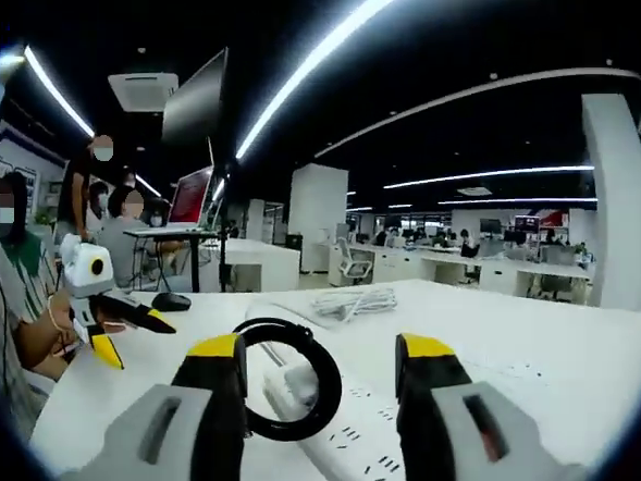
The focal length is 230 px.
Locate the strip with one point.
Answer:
(356, 444)

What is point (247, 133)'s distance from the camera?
3693mm

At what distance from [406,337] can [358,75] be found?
9.728 feet

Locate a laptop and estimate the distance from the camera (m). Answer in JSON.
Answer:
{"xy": [189, 196], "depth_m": 0.834}

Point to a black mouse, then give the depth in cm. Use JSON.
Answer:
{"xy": [173, 300], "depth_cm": 43.4}

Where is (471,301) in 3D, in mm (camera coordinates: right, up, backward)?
(487, -200, -604)

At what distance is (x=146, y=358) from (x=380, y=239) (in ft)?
14.70

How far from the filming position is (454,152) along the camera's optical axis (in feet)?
11.81

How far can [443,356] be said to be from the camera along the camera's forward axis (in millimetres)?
79

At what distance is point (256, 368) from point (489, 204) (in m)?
5.58

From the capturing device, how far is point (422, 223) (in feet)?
16.15

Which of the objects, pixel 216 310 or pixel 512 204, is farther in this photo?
pixel 512 204

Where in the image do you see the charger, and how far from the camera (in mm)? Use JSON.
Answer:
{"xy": [299, 383], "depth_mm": 153}

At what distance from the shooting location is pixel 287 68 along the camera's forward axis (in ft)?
6.87

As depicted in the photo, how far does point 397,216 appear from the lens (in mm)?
5101

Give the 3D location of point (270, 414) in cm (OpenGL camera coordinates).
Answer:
(-5.3, -18.1, -18.5)

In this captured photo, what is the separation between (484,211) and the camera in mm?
4204

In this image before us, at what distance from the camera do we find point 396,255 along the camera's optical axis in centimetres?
285.1

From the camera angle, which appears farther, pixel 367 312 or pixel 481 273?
pixel 481 273

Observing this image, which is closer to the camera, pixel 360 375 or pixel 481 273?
pixel 360 375

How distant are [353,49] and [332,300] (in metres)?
2.51
